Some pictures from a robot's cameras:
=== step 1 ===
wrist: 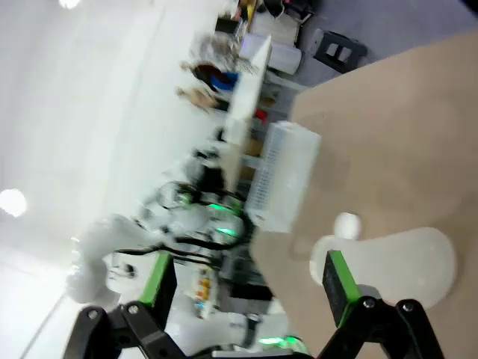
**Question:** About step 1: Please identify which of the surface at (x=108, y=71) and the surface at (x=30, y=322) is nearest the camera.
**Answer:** the surface at (x=30, y=322)

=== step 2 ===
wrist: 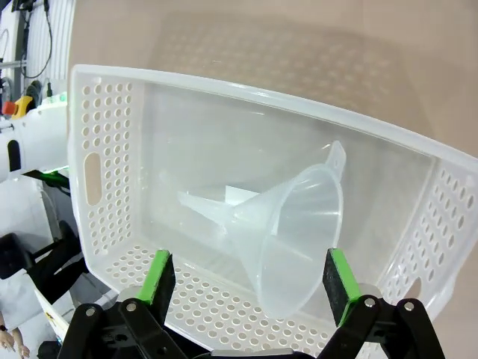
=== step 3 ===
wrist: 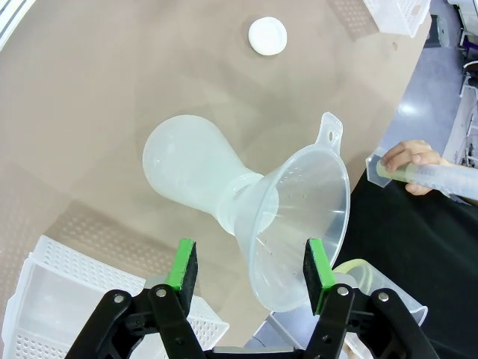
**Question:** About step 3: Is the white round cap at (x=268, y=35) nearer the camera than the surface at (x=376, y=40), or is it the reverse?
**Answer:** the white round cap at (x=268, y=35)

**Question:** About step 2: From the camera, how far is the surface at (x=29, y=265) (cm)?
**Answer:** 185 cm

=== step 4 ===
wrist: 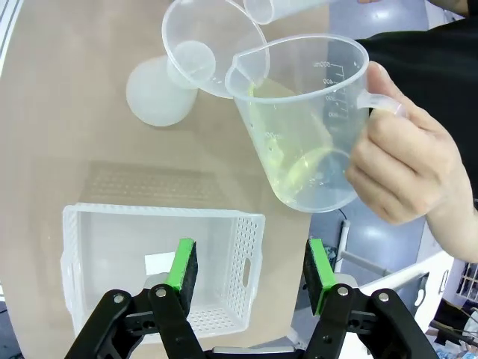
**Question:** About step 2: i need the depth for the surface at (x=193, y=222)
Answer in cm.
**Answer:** 27 cm

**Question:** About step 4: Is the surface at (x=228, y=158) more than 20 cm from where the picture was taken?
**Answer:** yep

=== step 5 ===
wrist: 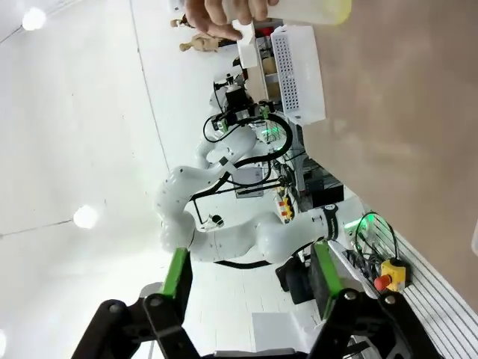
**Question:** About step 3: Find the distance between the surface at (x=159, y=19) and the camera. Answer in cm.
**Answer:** 26 cm

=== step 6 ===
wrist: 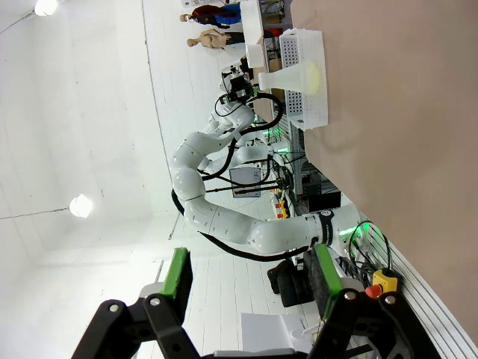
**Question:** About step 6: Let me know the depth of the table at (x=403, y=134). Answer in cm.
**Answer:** 39 cm

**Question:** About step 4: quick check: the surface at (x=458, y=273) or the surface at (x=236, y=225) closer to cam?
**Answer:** the surface at (x=236, y=225)

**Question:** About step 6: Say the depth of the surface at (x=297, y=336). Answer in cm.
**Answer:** 117 cm

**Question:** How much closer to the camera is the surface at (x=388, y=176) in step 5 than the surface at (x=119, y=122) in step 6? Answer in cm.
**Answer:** 384 cm

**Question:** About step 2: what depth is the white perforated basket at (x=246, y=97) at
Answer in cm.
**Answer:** 13 cm

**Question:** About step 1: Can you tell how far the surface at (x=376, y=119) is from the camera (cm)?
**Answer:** 45 cm

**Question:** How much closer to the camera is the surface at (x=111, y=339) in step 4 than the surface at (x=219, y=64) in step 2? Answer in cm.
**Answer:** 13 cm

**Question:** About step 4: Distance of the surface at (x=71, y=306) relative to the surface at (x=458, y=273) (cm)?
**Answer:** 524 cm

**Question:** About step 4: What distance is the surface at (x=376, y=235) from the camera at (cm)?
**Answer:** 219 cm

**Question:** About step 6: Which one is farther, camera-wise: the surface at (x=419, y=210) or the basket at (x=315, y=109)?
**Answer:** the basket at (x=315, y=109)

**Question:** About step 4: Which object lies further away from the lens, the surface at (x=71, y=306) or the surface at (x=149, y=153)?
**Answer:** the surface at (x=149, y=153)

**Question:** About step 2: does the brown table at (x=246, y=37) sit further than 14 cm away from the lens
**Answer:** yep

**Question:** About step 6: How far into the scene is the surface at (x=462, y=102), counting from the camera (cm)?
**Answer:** 24 cm

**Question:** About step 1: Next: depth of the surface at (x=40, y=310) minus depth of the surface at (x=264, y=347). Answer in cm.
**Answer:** 177 cm

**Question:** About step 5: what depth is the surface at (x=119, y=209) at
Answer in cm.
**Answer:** 476 cm

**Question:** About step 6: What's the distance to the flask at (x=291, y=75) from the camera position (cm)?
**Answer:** 75 cm

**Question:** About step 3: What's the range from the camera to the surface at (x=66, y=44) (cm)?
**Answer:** 22 cm

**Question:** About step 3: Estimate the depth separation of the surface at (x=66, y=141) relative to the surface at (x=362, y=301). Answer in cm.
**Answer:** 16 cm

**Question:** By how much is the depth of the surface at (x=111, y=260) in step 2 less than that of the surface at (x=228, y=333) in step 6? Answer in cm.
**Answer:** 204 cm

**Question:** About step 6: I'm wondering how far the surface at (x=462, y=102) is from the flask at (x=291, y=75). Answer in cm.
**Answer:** 57 cm

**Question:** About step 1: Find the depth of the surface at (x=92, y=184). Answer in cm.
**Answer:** 408 cm

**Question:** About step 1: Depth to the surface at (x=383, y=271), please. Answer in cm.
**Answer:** 23 cm

